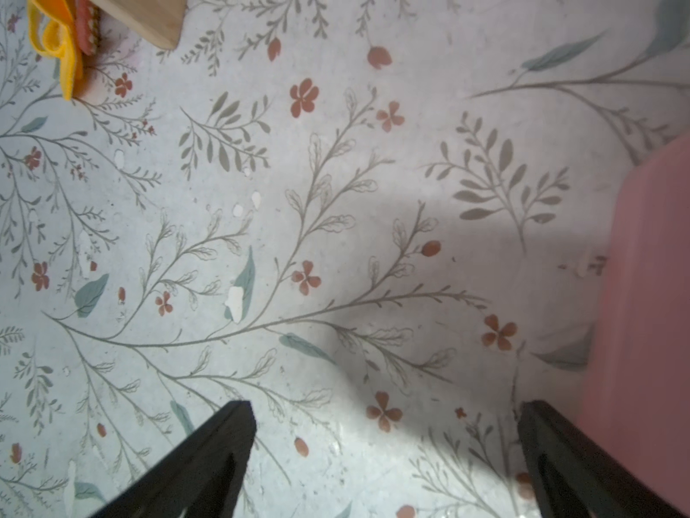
The yellow keychain toy, relative to the gripper: left side or right side? Use a full sentence. -> To grasp the yellow keychain toy, the jaws have to slide left.
How far forward is the yellow keychain toy, measured from the fingertips along where the gripper points? Use mm. Use a full sentence. -> Counting only the direction the gripper points, the yellow keychain toy is ahead of the jaw tips by 149 millimetres.
